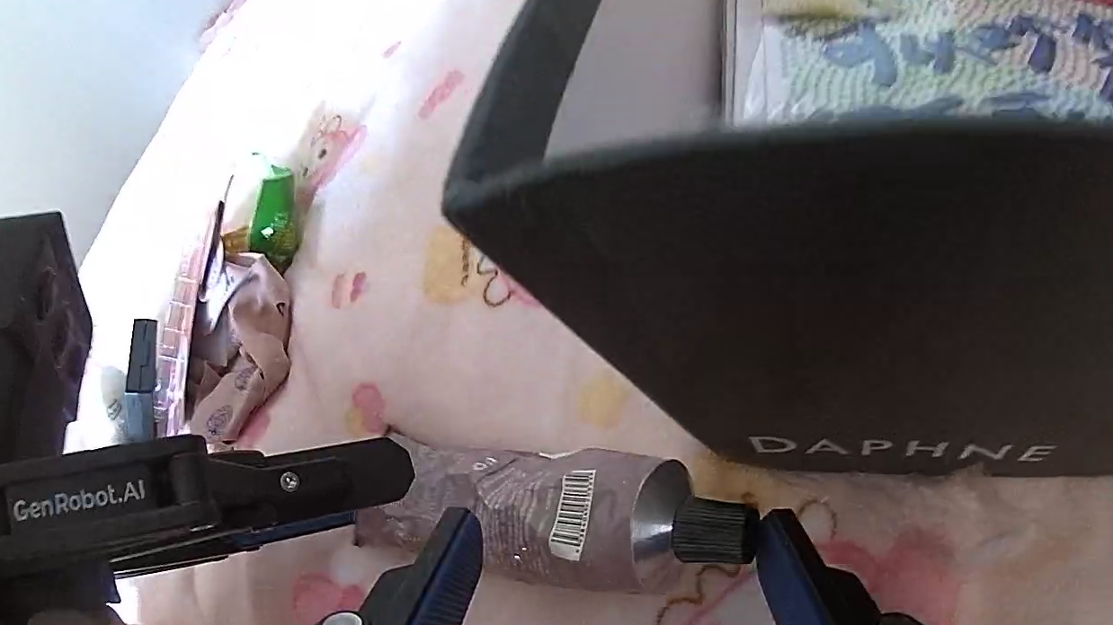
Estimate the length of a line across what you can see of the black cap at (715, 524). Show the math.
Real size ~ 1.3 cm
Opposite edges: (712, 562), (717, 501)
Apparent size = sqrt((717 - 712)**2 + (562 - 501)**2) = 61 px
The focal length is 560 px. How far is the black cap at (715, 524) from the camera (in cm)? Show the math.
Depth = focal length * real size / apparent size = 560 * 1.3 / 61 = 11.9 cm
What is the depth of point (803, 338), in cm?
6.8
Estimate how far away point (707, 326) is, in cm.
7.0
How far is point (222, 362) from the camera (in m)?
0.232
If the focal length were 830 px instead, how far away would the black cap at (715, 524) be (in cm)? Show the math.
Depth = focal length * real size / apparent size = 830 * 1.3 / 61 = 17.7 cm
